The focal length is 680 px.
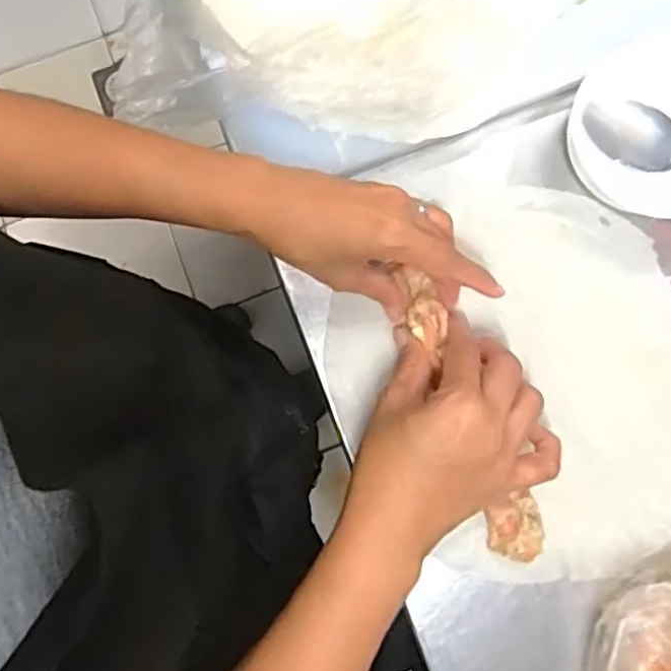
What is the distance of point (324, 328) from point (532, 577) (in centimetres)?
19.0

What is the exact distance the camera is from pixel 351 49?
0.336 metres

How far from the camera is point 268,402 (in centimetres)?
52.6

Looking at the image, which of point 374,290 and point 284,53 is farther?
point 374,290

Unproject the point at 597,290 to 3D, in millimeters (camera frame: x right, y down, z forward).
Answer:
(165, -31, 436)

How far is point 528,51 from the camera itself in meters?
0.409

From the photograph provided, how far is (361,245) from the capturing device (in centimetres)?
36.4

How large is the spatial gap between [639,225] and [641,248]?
0.014m

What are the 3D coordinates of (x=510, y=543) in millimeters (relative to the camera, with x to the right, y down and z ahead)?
(100, 115, 427)

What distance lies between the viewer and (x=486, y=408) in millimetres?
366

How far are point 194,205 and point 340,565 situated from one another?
197 mm

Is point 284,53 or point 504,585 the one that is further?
point 504,585

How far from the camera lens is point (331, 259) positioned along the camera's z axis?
37.5cm

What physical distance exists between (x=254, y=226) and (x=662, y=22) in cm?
29.1

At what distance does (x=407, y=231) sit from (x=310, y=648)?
20.6cm

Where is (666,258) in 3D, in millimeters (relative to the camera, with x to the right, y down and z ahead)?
(210, -52, 436)

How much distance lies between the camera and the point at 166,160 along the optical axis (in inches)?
13.82

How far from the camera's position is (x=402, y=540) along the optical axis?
36.1cm

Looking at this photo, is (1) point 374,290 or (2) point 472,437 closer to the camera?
(2) point 472,437

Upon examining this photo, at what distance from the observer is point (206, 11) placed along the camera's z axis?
365 millimetres

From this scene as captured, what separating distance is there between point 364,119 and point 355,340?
140 mm
